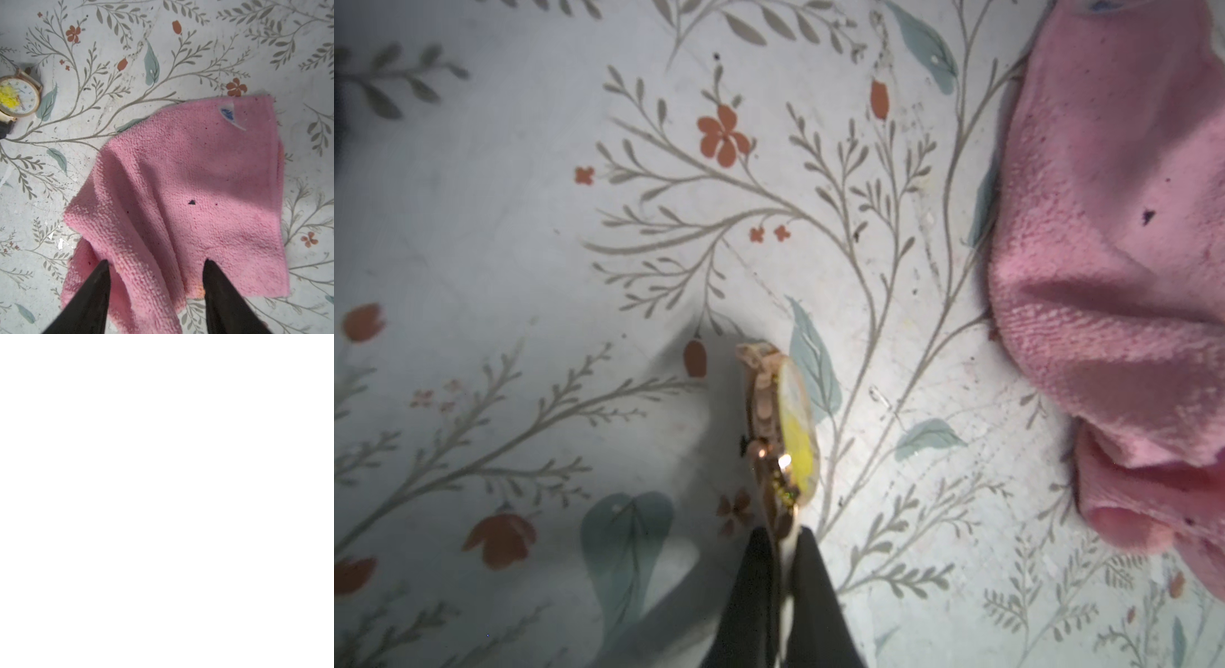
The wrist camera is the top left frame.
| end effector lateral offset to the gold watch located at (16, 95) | Left by 12 centimeters. |
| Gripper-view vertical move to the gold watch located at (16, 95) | Up. |
